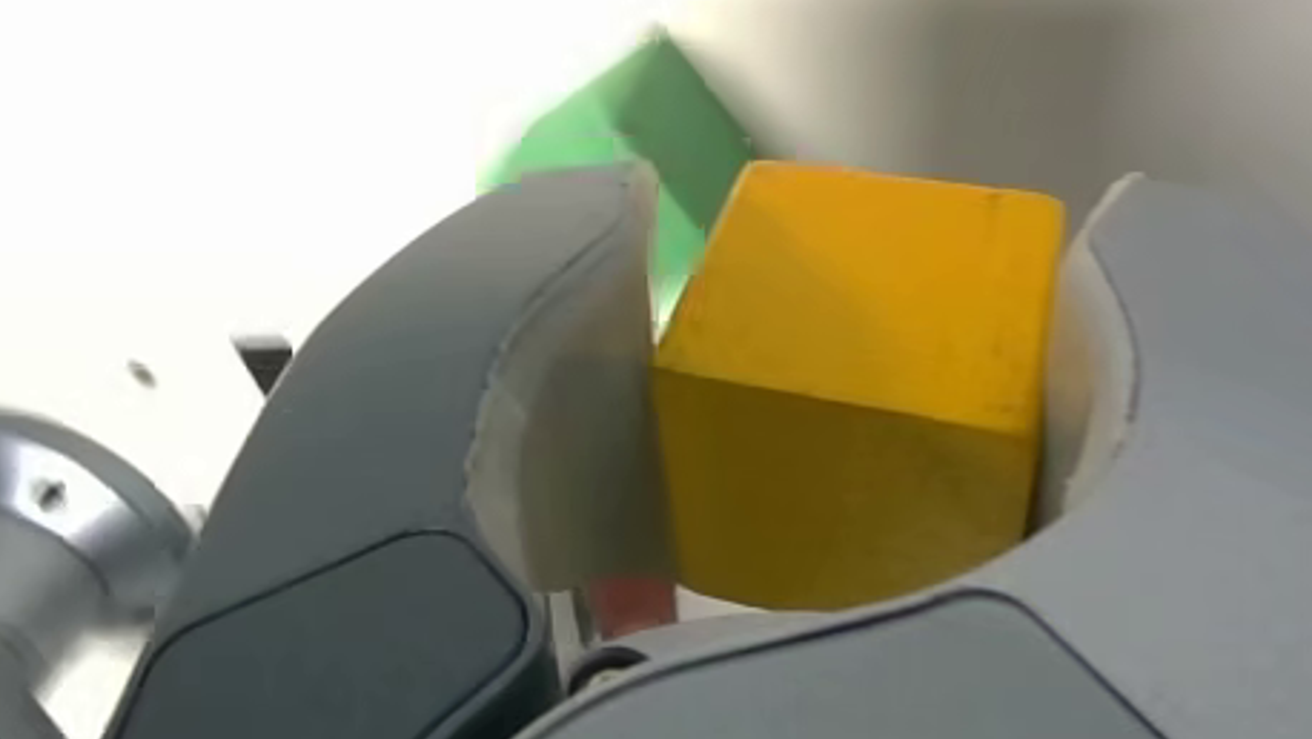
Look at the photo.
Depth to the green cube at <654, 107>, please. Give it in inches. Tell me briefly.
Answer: Depth: 8.7 in.
